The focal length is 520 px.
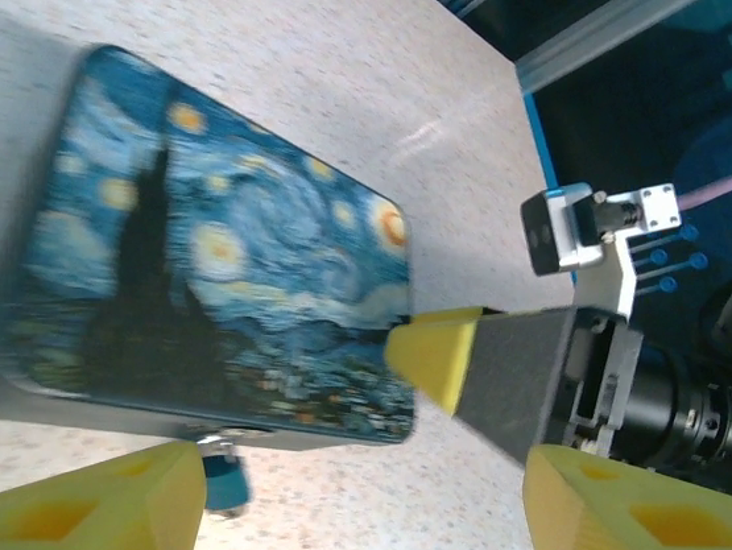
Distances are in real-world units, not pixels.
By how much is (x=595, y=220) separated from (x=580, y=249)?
0.015m

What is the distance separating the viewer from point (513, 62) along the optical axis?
2.576ft

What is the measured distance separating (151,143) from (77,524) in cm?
14.7

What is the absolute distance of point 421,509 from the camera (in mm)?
334

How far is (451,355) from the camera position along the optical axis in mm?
185

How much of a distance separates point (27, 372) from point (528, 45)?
795mm

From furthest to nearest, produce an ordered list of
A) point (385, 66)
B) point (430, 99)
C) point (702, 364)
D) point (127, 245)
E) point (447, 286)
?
point (430, 99), point (385, 66), point (447, 286), point (702, 364), point (127, 245)

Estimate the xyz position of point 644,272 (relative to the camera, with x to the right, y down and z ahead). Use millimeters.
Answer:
(359, -3, 666)

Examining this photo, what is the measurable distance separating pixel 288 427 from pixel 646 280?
2.017 feet

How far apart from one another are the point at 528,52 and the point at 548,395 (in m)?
0.726

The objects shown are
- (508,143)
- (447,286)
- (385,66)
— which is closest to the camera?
(447,286)

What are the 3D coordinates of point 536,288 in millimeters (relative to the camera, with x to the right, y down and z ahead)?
(188, 15, 572)

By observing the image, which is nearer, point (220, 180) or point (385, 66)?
point (220, 180)

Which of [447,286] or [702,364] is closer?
[702,364]

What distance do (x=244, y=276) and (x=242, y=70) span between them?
0.661 feet

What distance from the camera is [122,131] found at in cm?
17.7

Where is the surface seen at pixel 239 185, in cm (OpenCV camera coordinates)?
(-5.1, -3.6, 20.8)

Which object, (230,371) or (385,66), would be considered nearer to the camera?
(230,371)

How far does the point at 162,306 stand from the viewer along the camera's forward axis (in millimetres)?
169

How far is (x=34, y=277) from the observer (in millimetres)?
144

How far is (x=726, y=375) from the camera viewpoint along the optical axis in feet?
0.766

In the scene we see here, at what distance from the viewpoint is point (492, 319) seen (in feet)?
0.606

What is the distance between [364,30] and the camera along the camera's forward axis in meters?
0.474
